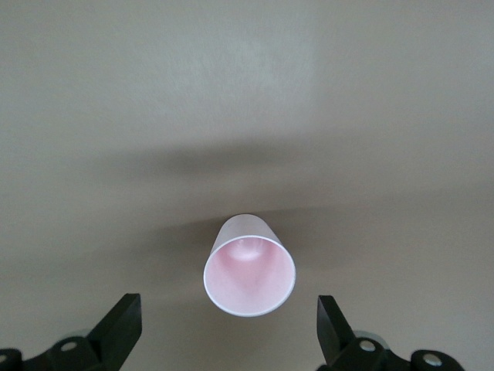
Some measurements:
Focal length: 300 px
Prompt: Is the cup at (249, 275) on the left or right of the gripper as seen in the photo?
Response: right

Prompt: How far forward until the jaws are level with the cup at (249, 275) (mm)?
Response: 143 millimetres

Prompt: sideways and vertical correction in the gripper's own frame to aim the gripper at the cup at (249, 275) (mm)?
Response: right 10 millimetres, down 40 millimetres

